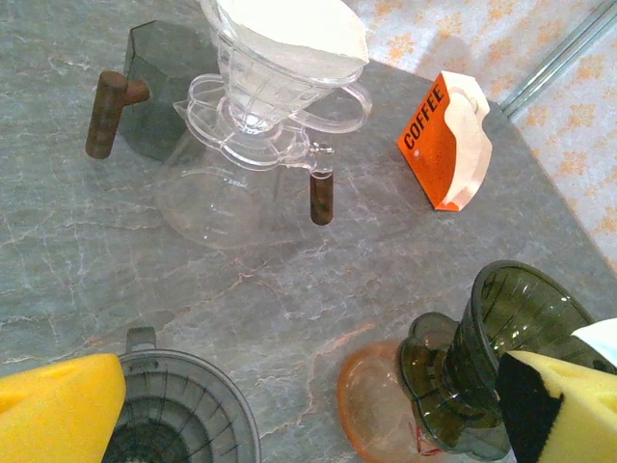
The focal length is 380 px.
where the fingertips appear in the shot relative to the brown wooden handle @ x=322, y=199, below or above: below
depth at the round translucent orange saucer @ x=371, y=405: 318 millimeters
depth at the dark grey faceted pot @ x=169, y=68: 310 millimeters
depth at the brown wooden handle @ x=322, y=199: 344 millimeters
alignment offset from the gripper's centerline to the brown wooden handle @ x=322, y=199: 12 millimeters to the right, then 51 millimeters down
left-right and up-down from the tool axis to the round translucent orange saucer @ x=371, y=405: 54 millimeters to the right, then 198 millimeters down
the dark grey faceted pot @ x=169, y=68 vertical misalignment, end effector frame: 59 millimeters up
